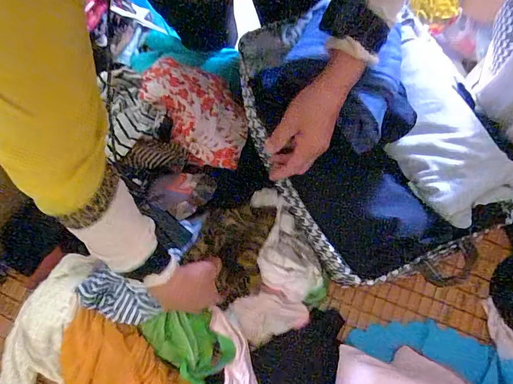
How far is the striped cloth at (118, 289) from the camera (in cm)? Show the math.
Opposite edges: (84, 279), (153, 316)
Real span ≈ 12.3 cm
Apparent span = √((153 - 84)² + (316 - 279)²) = 78 px
Focal length ≈ 360 px
Distance from the camera = focal length × real span / apparent span = 360 × 12.3 / 78 = 56.8 cm
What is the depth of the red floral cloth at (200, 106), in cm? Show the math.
Opposite edges: (154, 62), (235, 168)
Real span ≈ 23.1 cm
Apparent span = √((235 - 154)² + (168 - 62)²) = 133 px
Distance from the camera = focal length × real span / apparent span = 360 × 23.1 / 133 = 62.5 cm
